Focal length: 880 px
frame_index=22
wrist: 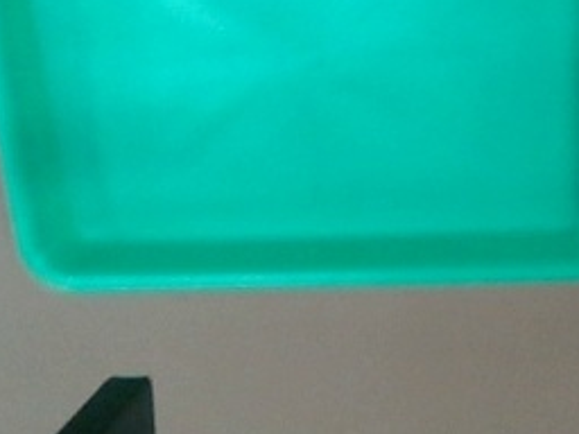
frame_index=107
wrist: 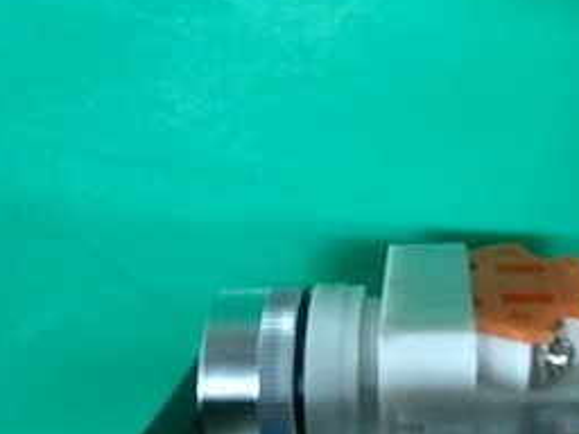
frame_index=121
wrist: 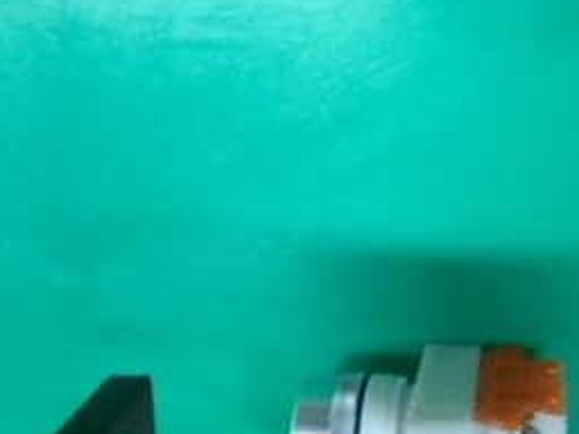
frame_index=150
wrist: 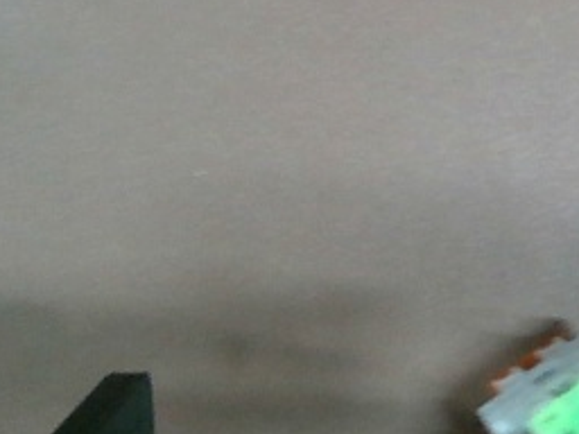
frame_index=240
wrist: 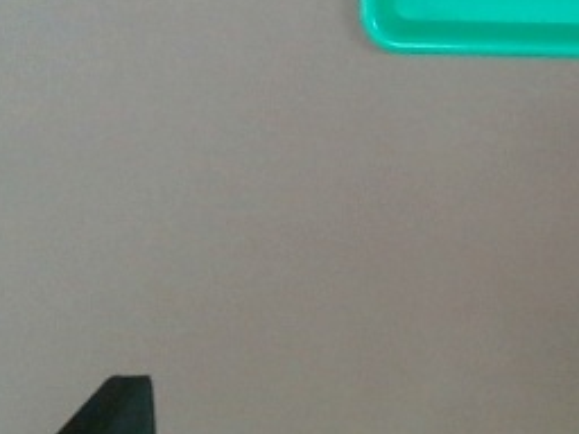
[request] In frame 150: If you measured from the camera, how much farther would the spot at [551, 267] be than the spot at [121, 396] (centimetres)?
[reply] ~7.0 centimetres
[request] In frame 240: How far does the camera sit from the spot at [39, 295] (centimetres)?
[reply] ~78.4 centimetres
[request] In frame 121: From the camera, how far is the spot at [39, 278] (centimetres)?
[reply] ~24.9 centimetres
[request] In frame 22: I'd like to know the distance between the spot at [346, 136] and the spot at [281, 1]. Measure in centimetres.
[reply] ~8.2 centimetres
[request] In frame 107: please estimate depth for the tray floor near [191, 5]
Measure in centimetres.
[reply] ~16.2 centimetres
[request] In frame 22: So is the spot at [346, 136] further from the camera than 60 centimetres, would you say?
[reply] no
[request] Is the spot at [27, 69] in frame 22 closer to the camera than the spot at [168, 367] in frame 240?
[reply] yes
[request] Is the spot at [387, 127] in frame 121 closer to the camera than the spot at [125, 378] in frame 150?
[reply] no
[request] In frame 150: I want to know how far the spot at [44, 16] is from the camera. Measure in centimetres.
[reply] ~20.3 centimetres
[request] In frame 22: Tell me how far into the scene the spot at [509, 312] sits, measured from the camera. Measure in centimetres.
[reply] ~51.2 centimetres
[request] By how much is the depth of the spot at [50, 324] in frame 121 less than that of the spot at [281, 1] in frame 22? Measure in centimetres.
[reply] 21.3 centimetres
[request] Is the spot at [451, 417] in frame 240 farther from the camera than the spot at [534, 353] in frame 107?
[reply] yes
